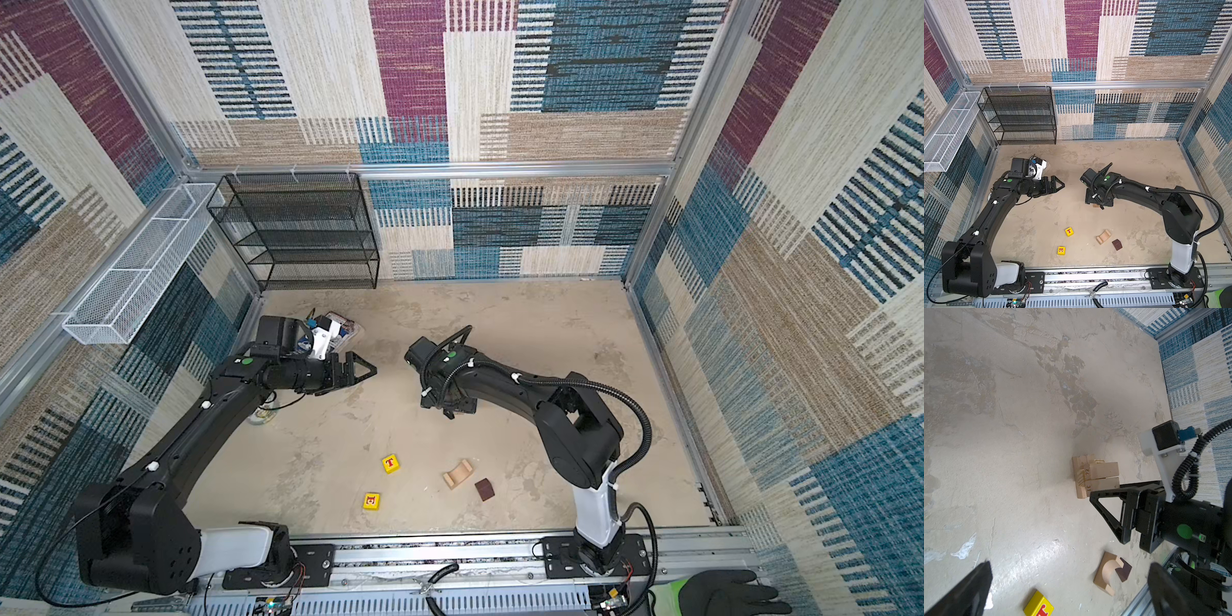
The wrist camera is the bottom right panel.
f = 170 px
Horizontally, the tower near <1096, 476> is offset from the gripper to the right.
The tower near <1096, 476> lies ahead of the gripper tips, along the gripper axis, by 0.181 m.
